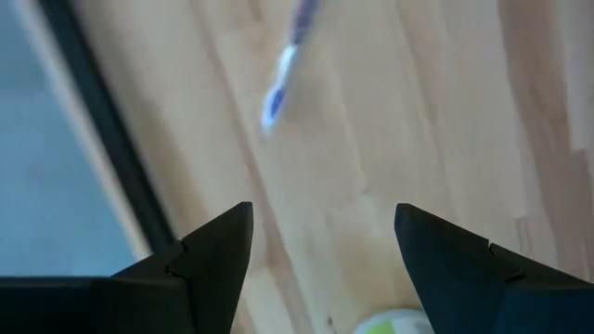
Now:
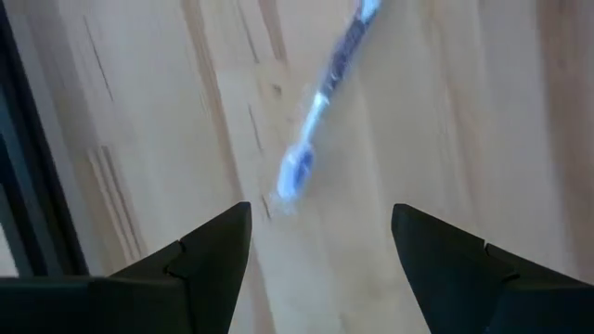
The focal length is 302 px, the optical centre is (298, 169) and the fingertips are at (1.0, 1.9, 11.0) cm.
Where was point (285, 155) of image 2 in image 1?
[266, 94]
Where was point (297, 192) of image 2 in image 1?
[275, 119]
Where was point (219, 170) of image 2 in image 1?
[223, 109]
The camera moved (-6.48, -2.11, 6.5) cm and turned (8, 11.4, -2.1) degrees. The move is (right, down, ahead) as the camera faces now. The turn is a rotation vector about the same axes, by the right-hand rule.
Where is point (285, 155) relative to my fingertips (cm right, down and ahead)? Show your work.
In image 1: (266, 94)
Lens distortion: small
With the camera's turn undone = (266, 94) rotated by (-8, -11.4, 2.1) degrees = (207, 133)
Disparity in x = 207 - 285 = -78 px
Pixels from centre = 207 - 298 = -91 px
Depth = (focal length · move right - pixels from centre · move ahead) / disparity = (302 · (-6.48) - (-91) · 6.5) / (-78) = (-1956.96 - (-591.5)) / (-78) = -1365.46 / (-78) = 17.5 cm
Right of the camera = (x - centre x) · depth / focal length = (285 - 298) · 17.5 / 302 = -0.8 cm
Down from the camera = (y - centre y) · depth / focal length = (155 - 169) · 17.5 / 302 = -0.8 cm
From the fingertips = (right, down, depth) - fingertips = (-0.8, -0.8, 17.5) - (1.0, 1.9, 11.0) = (-1.8, -2.7, 6.5) cm
Between the fingers? no
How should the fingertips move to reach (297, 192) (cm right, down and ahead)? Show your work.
In image 1: (275, 119)
Lens distortion: small
With the camera's turn undone = (275, 119) rotated by (-8, -11.4, 2.1) degrees = (215, 159)
Disparity in x = 215 - 297 = -82 px
Pixels from centre = 215 - 298 = -83 px
Depth = (focal length · move right - pixels from centre · move ahead) / disparity = (302 · (-6.48) - (-83) · 6.5) / (-82) = (-1956.96 - (-539.5)) / (-82) = -1417.46 / (-82) = 17.3 cm
Right of the camera = (x - centre x) · depth / focal length = (297 - 298) · 17.3 / 302 = -0.1 cm
Down from the camera = (y - centre y) · depth / focal length = (192 - 169) · 17.3 / 302 = 1.3 cm
From the fingertips = (right, down, depth) - fingertips = (-0.1, 1.3, 17.3) - (1.0, 1.9, 11.0) = (-1.1, -0.6, 6.3) cm
Between the fingers? no
